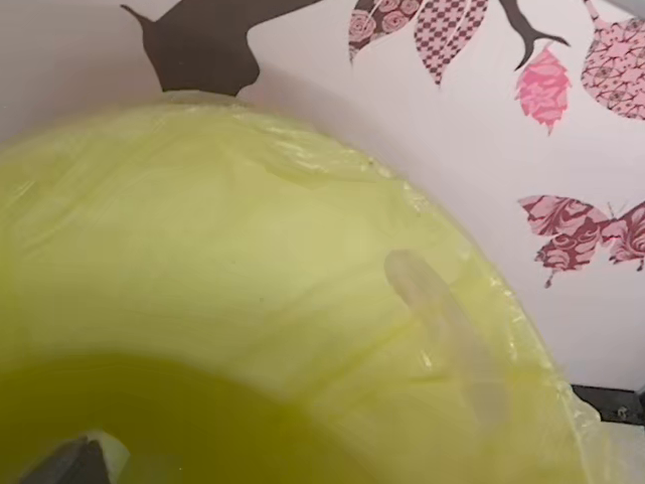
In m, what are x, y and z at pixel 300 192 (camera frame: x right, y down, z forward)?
(-0.008, -0.024, 0.323)

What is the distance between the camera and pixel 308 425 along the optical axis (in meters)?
0.42

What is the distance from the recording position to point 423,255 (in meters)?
0.33

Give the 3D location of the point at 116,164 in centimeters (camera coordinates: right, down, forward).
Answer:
(-8.0, -3.1, 28.2)

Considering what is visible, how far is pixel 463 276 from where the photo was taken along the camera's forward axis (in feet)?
1.04

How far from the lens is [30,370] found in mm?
384

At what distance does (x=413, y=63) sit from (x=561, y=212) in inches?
8.54

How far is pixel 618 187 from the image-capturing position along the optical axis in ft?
1.68

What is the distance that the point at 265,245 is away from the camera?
350 millimetres

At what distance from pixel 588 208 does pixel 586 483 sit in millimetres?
307

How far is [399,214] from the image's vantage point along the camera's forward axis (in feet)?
1.05

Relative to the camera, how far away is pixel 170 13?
353 mm

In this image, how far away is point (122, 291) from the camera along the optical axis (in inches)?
14.22

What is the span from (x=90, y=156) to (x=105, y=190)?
0.092 ft

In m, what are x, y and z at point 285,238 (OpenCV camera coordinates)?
(-0.016, -0.004, 0.346)

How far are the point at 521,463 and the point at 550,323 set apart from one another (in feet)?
1.33

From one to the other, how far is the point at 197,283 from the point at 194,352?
6.3cm
